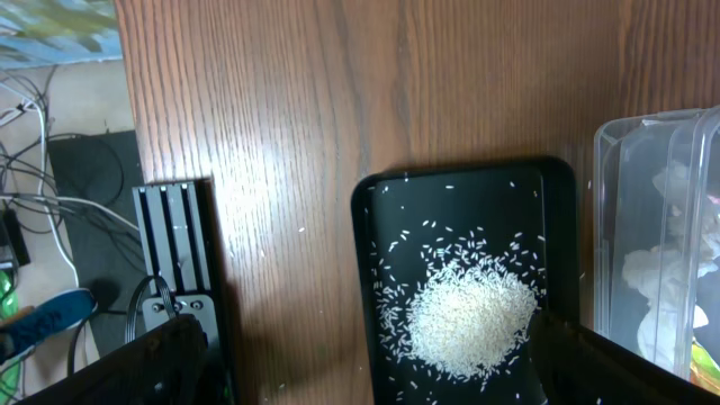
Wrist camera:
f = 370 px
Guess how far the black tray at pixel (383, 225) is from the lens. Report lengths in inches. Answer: Roughly 13.7 in.
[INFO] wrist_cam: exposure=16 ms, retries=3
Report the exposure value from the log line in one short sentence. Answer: The exposure is 16 ms.
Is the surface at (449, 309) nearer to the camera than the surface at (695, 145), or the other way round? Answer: The surface at (695, 145).
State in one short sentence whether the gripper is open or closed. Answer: The gripper is open.
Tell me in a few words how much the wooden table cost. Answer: Can't tell from the photo.
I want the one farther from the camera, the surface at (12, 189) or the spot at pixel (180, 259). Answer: The surface at (12, 189).
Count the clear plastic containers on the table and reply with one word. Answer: One
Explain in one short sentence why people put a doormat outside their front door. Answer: It lets people wipe dirt off their shoes before going inside.
